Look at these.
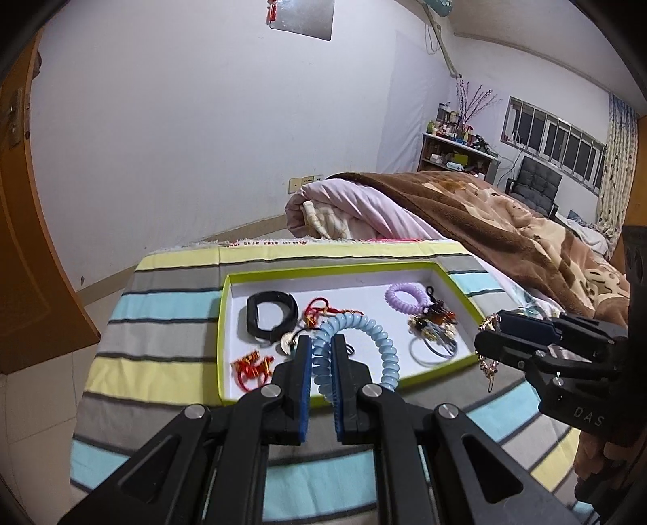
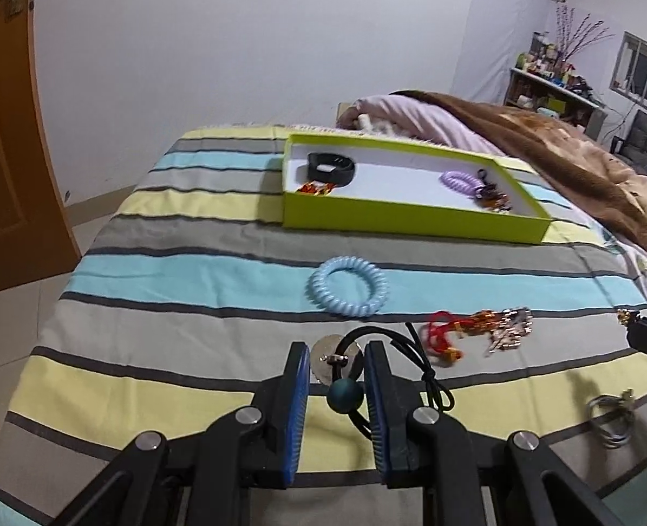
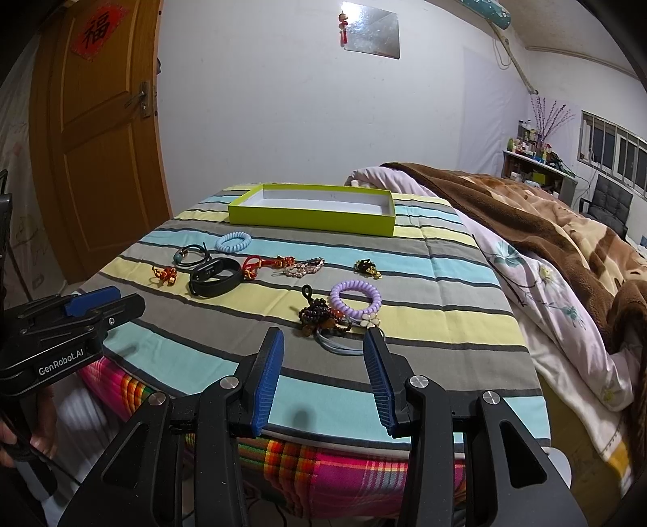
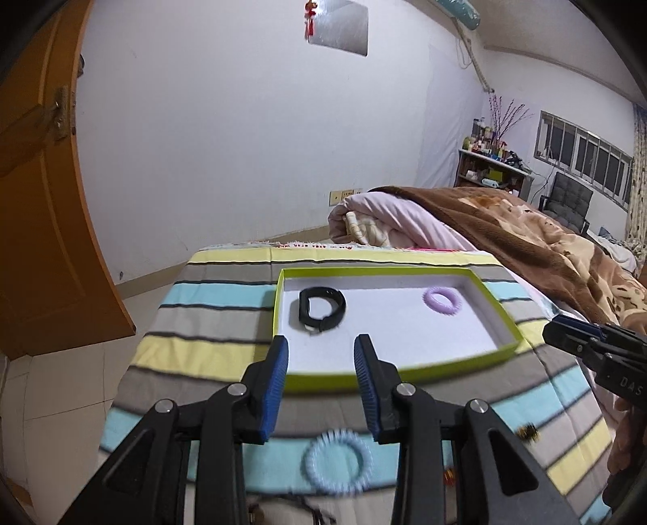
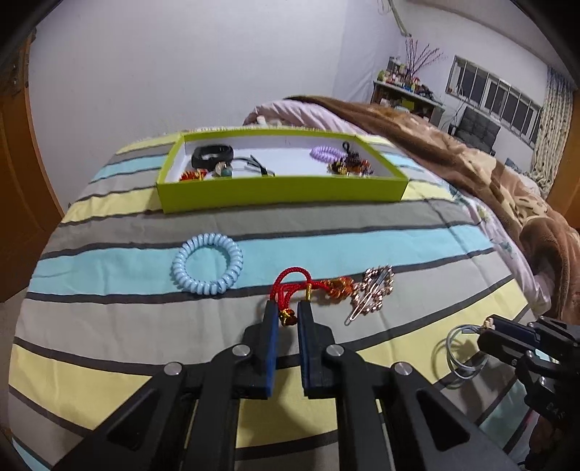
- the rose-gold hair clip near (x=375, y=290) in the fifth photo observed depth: 6.2 in
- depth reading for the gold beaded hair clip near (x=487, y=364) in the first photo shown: 5.4 in
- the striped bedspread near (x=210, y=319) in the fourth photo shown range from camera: 10.5 in
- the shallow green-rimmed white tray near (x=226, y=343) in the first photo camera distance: 8.4 in
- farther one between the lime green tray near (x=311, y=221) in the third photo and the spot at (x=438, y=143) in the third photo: The spot at (x=438, y=143) in the third photo
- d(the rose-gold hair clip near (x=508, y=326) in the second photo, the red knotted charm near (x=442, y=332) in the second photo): 2.4 in
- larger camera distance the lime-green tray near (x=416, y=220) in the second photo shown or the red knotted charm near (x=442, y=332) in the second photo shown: The lime-green tray
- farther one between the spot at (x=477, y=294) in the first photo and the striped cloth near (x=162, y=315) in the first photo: The spot at (x=477, y=294) in the first photo
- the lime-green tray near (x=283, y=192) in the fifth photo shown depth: 8.1 in
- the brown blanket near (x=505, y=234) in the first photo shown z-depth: 22.3 in
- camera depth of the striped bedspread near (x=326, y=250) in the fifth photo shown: 7.2 in
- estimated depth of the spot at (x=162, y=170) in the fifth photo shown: 7.4 in
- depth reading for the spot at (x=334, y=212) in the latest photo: 8.6 in
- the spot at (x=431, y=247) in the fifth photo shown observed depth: 7.9 in
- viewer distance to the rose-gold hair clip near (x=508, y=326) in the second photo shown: 8.5 in
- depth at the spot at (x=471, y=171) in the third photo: 67.3 in
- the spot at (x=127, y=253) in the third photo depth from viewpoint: 13.1 in
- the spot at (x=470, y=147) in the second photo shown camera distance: 23.8 in
